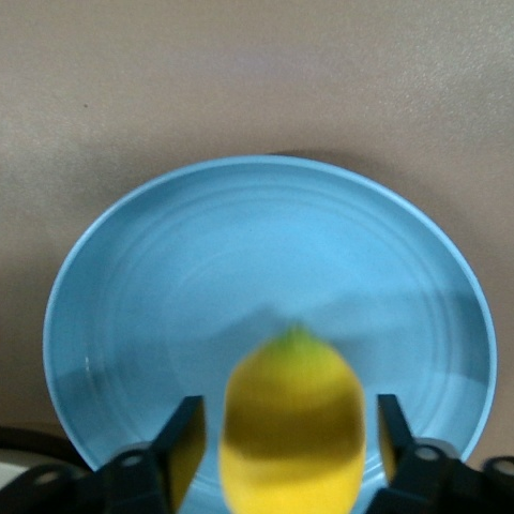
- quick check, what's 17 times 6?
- 17 times 6 is 102.
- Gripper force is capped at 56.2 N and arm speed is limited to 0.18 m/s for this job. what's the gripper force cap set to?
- The gripper force is capped at 56.2 N.
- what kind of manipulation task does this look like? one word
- pick-and-place
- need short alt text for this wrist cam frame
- A gripper's two jaws sit either side of a yellow fruit-like object over a blue plate on a tan surface.
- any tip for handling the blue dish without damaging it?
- grip the rim gently
